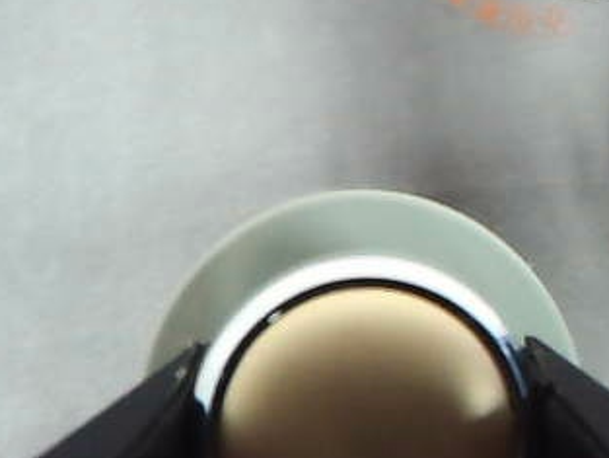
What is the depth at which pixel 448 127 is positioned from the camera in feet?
1.497

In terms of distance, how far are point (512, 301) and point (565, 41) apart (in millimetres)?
360

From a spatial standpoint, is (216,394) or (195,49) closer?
(216,394)

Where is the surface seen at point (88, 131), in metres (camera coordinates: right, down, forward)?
(-0.118, -0.053, 0.491)

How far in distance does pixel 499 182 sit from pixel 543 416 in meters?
0.346

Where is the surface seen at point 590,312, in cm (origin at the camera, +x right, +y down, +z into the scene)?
(14.0, 4.1, 42.6)

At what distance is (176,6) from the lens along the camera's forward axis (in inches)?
19.56

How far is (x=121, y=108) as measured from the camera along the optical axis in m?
0.490

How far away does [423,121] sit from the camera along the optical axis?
18.09 inches

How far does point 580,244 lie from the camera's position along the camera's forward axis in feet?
1.421

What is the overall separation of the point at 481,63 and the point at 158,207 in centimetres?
18.8

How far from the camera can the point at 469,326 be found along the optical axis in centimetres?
10.8

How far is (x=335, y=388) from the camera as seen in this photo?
0.352ft

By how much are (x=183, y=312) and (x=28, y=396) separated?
1.194 feet

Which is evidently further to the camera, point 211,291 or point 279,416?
point 211,291

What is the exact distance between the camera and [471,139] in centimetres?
45.3

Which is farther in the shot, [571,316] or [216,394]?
[571,316]

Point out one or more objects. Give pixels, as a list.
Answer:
- clear glass [117,114]
